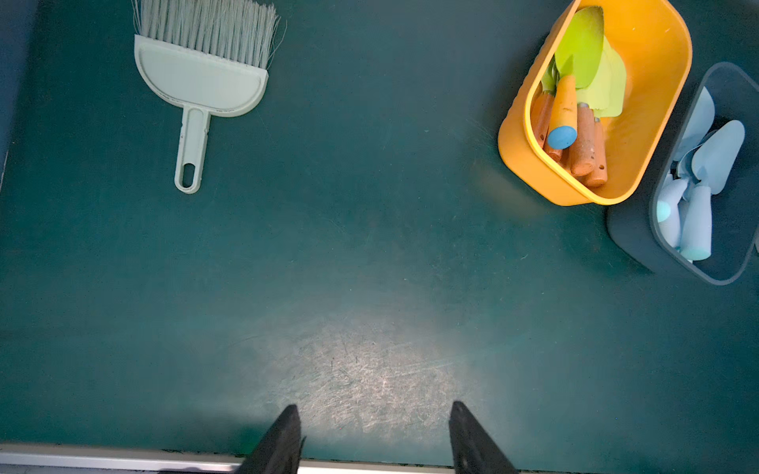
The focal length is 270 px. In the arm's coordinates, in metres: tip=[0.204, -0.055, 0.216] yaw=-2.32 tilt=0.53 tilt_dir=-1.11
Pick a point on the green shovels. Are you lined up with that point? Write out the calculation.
Green shovels: pixel (583, 44)
Going straight down, the gripper lands at: (338, 302)
Error right in the picture ≈ 0.290 m
Error up in the picture ≈ 0.287 m
Picture right, in the arm's axes = (cos(yaw), sin(yaw)) = (cos(-2.32), sin(-2.32)) = (-0.681, -0.732)
Picture up, in the arm's axes = (-sin(yaw), cos(yaw)) = (0.732, -0.681)
Move = error right * picture right + error up * picture up = 0.290 * (-0.681, -0.732) + 0.287 * (0.732, -0.681) = (0.013, -0.408) m
Target = tip + move = (0.204, -0.055) + (0.013, -0.408) = (0.217, -0.463) m
Distance to move = sqrt(0.013^2 + (-0.408)^2) = 0.408 m
Lined up (within 0.02 m)? 0.408 >= 0.02, so no
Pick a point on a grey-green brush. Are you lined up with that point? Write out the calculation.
Grey-green brush: pixel (201, 78)
Going straight down, the gripper lands at: (338, 302)
Error right in the picture ≈ -0.137 m
Error up in the picture ≈ 0.214 m
Picture right, in the arm's axes = (cos(yaw), sin(yaw)) = (cos(-2.32), sin(-2.32)) = (-0.681, -0.732)
Picture up, in the arm's axes = (-sin(yaw), cos(yaw)) = (0.732, -0.681)
Move = error right * picture right + error up * picture up = -0.137 * (-0.681, -0.732) + 0.214 * (0.732, -0.681) = (0.250, -0.045) m
Target = tip + move = (0.204, -0.055) + (0.250, -0.045) = (0.454, -0.100) m
Distance to move = sqrt(0.250^2 + (-0.045)^2) = 0.254 m
Lined up (within 0.02 m)? 0.254 >= 0.02, so no
